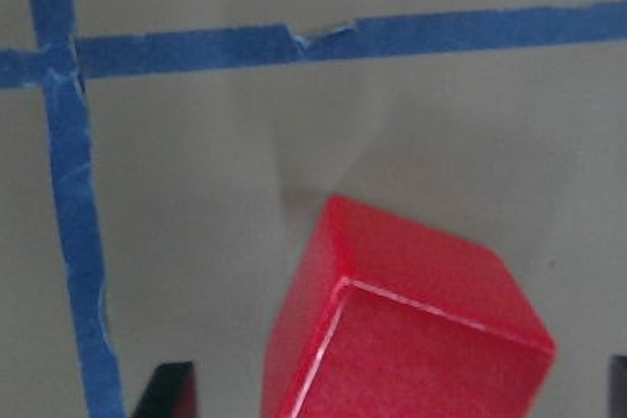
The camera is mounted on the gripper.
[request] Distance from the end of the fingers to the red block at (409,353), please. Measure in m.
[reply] 0.010 m
